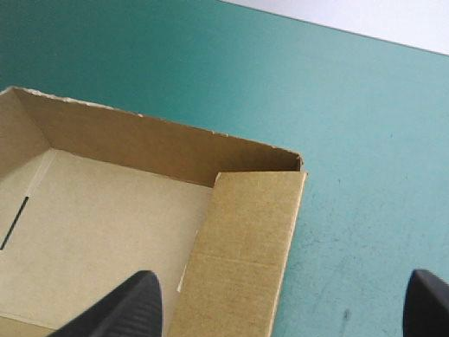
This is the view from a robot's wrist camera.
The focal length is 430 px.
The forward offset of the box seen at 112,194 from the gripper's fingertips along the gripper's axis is 32.2 cm.
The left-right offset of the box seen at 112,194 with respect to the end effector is 17.6 cm left.
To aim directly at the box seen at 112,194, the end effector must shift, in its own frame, down.
